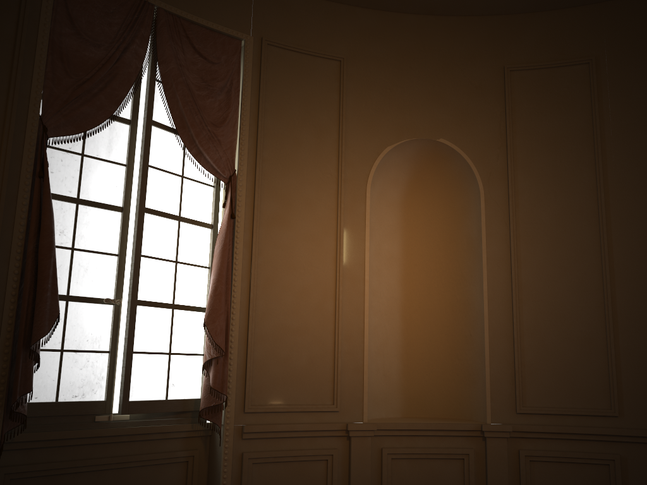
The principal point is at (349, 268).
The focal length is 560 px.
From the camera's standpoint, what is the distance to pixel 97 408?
347cm

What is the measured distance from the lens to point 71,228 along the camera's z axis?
11.5 ft

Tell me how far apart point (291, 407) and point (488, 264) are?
186cm

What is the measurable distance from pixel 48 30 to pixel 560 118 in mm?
3693

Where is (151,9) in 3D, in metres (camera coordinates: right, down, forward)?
(-1.36, -1.78, 3.85)

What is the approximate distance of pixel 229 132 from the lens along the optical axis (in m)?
4.09

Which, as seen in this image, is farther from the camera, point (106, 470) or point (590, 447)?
point (590, 447)

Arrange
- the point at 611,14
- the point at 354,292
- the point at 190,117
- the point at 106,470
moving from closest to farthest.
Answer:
the point at 106,470 → the point at 190,117 → the point at 354,292 → the point at 611,14

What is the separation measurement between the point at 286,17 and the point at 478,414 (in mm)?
3475

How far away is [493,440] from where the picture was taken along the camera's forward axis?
413 cm

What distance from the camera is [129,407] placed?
3.50 meters

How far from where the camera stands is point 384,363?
15.1 feet

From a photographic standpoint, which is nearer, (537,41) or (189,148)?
(189,148)

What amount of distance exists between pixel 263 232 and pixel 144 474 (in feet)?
5.93

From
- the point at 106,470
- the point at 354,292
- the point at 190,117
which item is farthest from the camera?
the point at 354,292

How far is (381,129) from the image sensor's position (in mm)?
4553

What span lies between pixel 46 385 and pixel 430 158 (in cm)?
333

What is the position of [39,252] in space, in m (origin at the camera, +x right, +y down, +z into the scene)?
(-1.69, -0.09, 3.05)

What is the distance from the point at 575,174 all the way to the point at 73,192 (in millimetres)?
3645

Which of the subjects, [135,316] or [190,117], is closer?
[135,316]

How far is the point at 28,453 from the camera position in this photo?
10.5 feet

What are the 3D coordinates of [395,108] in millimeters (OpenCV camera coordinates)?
(377, -1316, 4606)

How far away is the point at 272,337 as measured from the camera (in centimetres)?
400
